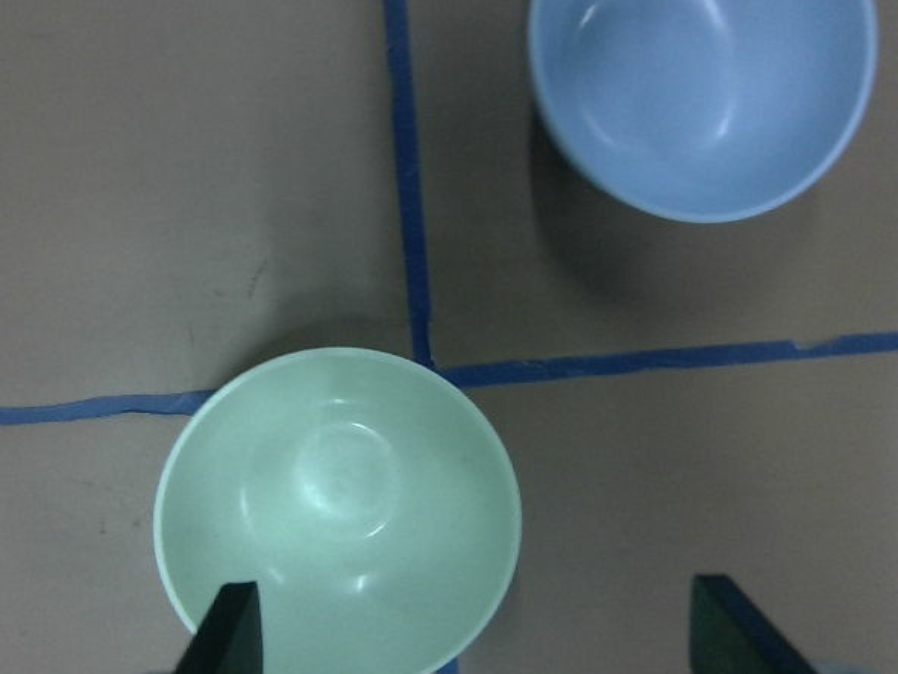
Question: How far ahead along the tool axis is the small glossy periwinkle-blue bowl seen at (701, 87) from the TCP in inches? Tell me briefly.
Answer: Approx. 6.6 inches.

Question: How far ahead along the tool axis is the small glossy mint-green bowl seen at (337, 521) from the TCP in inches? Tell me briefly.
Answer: Approx. 6.1 inches.

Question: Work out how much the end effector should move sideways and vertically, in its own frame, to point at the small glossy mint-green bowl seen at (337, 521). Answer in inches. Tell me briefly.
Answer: Move the gripper 2.0 inches left and 1.6 inches down.

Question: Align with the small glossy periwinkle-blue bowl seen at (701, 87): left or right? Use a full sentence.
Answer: It's right for the small glossy periwinkle-blue bowl seen at (701, 87).

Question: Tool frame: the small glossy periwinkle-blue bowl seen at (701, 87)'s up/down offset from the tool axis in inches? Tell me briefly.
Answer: Estimate: 5.9 inches up.

